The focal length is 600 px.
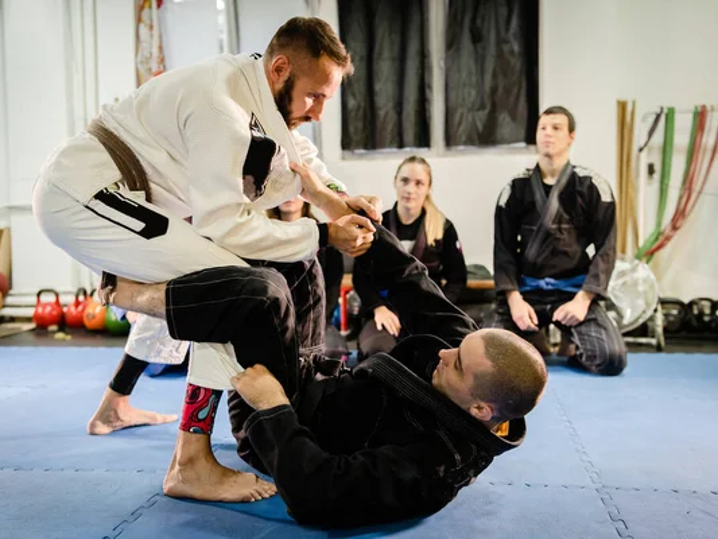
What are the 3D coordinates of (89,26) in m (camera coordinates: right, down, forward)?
(-2.77, -2.50, 6.18)

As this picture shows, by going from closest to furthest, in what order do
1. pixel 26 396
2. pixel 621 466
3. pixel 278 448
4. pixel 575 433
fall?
pixel 278 448
pixel 621 466
pixel 575 433
pixel 26 396

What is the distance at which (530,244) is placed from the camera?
408 cm

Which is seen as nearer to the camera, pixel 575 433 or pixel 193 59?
pixel 575 433

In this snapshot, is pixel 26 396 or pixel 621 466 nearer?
pixel 621 466

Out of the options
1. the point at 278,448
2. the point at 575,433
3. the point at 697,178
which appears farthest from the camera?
the point at 697,178

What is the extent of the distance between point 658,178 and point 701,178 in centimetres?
35

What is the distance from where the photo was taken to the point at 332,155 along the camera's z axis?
5900mm

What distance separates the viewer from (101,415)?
2.52 m

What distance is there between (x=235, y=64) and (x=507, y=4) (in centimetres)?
436

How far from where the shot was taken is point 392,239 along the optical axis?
2.08 meters

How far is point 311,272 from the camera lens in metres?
2.46

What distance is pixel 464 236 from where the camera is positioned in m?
5.74

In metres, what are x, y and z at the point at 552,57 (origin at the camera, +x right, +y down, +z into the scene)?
(1.76, -1.92, 5.47)

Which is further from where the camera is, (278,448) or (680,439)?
(680,439)

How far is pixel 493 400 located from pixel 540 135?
2856mm

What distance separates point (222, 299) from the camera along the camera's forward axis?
1.71 meters

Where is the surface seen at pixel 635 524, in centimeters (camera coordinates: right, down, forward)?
(75, 70, 165)

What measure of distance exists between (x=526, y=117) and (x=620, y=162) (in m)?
0.93

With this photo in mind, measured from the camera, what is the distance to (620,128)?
5.42 metres

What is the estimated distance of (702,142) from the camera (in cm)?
532

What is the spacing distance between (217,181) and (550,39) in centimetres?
467

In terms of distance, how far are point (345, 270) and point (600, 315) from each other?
2.20 m
